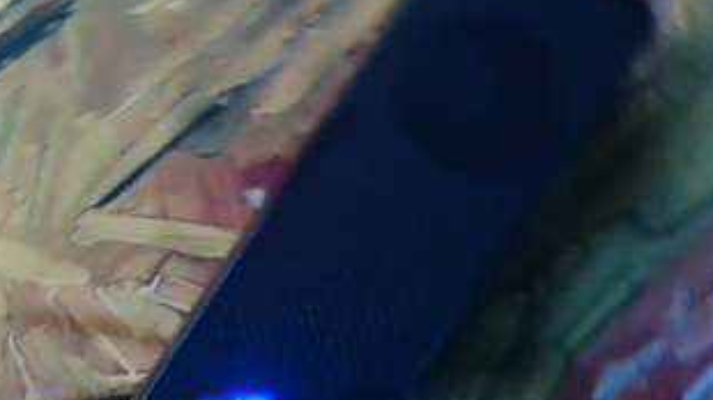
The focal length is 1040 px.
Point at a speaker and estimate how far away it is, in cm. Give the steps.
Position in the image: (479, 97)
Edges: (298, 159), (481, 285)
Size in the image = sqrt((481 - 298)^2 + (285 - 159)^2) = 222 px
Real size: about 5.7 cm
Distance from the camera = focal length * real size / size in the image = 1040 * 5.7 / 222 = 26.7 cm
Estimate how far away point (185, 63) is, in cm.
32.3
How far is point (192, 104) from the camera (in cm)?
32.2
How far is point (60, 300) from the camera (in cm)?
32.0
